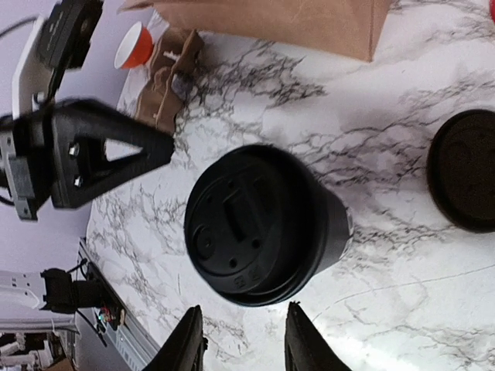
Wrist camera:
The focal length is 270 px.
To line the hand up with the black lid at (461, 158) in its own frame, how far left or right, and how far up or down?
149 millimetres to the right; 42 millimetres up

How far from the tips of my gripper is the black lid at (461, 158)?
approximately 169 millimetres

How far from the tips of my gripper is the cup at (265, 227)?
approximately 43 millimetres

